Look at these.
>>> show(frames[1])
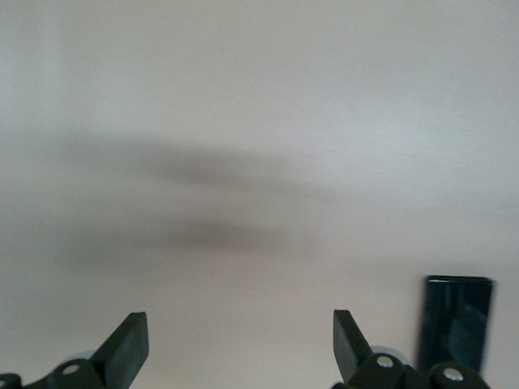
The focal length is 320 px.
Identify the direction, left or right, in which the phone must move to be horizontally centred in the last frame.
left
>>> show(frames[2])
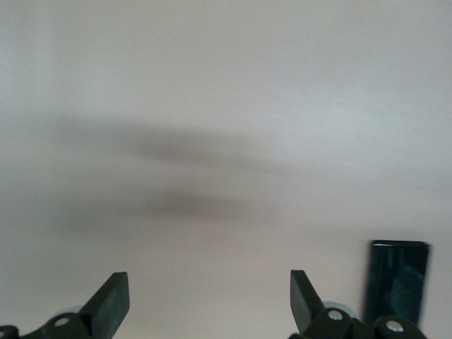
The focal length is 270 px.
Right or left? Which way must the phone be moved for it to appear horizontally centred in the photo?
left
